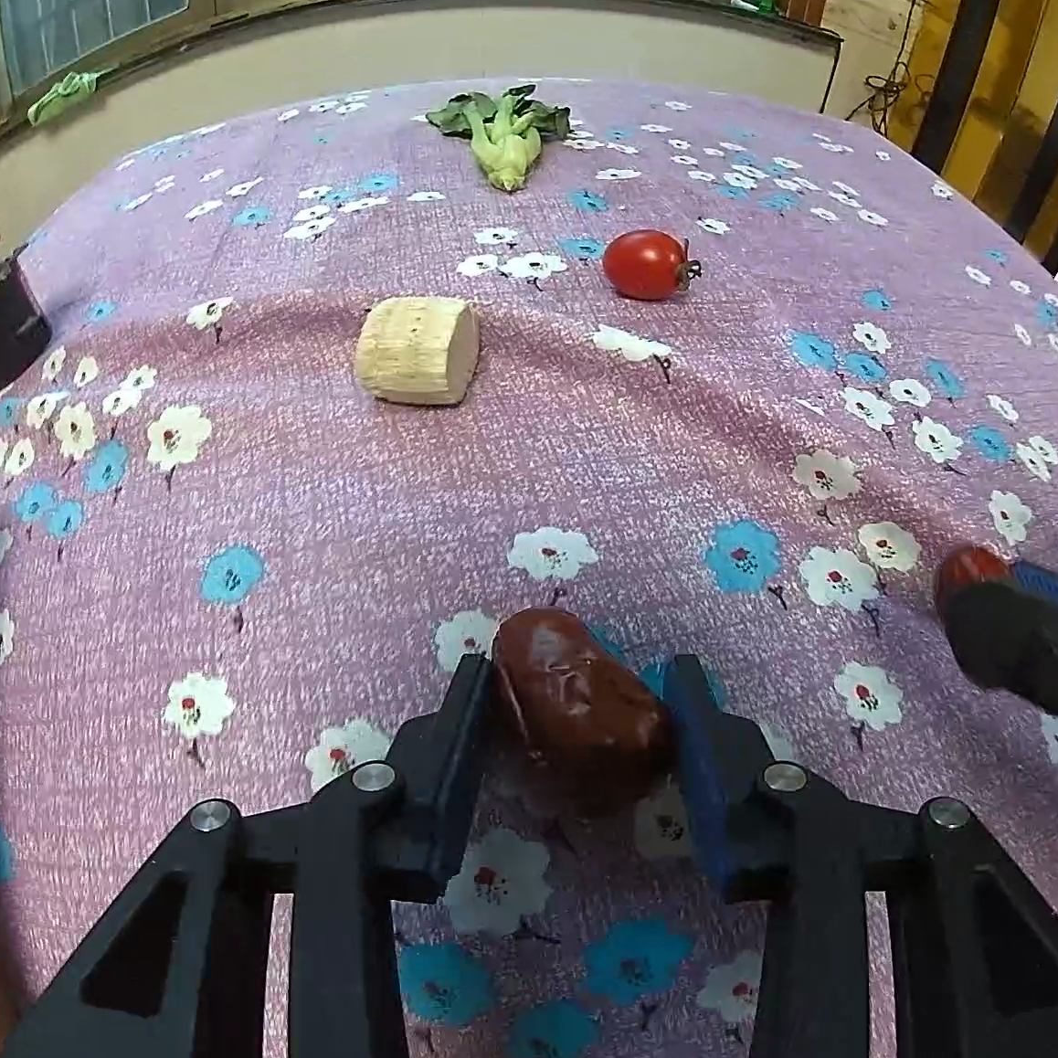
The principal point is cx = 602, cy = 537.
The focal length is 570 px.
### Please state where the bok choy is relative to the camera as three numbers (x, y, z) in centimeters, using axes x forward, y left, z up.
(27.7, 4.7, 23.5)

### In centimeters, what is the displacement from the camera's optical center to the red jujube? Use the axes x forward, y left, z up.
(9.9, 0.0, -3.5)

